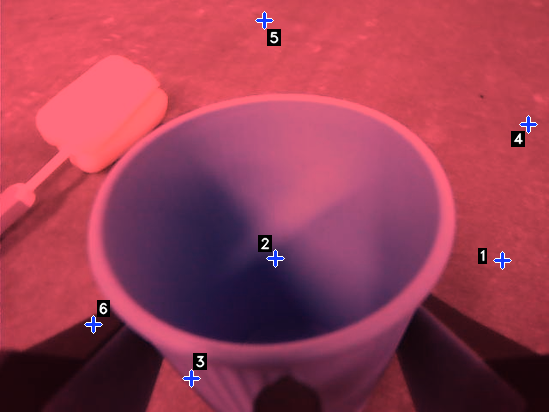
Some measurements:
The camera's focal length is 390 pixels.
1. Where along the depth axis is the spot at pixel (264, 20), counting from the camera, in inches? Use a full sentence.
The depth at the spot at pixel (264, 20) is 15.3 inches.
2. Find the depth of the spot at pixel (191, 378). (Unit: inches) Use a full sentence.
The camera's distance to the spot at pixel (191, 378) comes out to 3.0 inches.
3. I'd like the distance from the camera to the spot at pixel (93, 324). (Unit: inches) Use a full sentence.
The spot at pixel (93, 324) has a depth from the camera of 3.6 inches.
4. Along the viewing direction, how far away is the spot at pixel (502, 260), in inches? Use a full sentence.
Judging by eye, the spot at pixel (502, 260) is 7.9 inches from the camera.
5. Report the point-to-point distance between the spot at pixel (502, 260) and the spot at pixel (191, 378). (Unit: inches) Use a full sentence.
From the spot at pixel (502, 260) to the spot at pixel (191, 378) it is 7.1 inches.
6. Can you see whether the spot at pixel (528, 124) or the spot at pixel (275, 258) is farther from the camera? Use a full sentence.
Between the spot at pixel (528, 124) and the spot at pixel (275, 258), the greater distance from the camera belongs to the spot at pixel (528, 124).
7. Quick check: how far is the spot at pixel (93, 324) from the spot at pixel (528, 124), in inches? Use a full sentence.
The straight-line distance between the spot at pixel (93, 324) and the spot at pixel (528, 124) is 11.2 inches.
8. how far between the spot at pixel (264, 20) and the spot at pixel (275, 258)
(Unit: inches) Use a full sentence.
A string stretched from the spot at pixel (264, 20) to the spot at pixel (275, 258) would measure 12.6 inches.
